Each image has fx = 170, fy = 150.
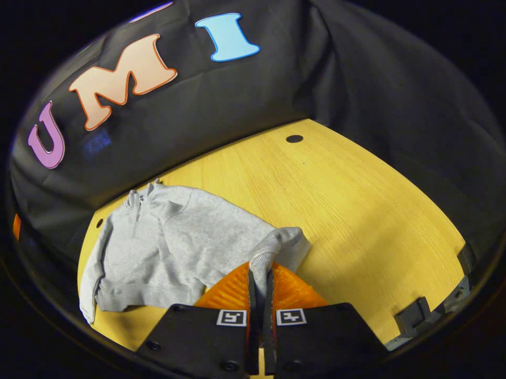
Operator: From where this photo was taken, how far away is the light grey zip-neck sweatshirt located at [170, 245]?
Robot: 29.1 cm
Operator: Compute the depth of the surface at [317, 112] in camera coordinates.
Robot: 62.0 cm
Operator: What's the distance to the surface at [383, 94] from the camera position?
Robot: 42.3 cm
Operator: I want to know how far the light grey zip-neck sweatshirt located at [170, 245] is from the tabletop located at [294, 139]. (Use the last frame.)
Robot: 50.3 cm
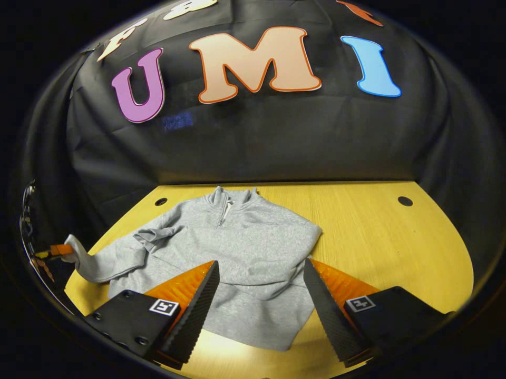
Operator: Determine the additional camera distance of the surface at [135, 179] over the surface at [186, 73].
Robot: 27.4 cm
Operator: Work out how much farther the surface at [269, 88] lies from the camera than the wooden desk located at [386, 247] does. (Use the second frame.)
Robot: 15.7 cm
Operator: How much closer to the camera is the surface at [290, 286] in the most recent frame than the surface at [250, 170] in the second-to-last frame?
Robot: 22.6 cm
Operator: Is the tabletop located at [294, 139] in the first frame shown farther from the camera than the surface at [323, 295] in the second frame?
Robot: yes
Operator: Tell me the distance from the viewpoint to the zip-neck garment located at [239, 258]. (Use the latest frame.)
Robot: 30.4 cm
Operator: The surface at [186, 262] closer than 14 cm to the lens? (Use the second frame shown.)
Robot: no
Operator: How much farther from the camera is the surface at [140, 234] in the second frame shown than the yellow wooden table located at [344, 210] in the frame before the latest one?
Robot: 6.5 cm
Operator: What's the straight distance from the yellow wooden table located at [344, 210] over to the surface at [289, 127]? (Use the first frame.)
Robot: 46.9 cm
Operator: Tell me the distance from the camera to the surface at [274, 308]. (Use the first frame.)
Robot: 6.9 cm
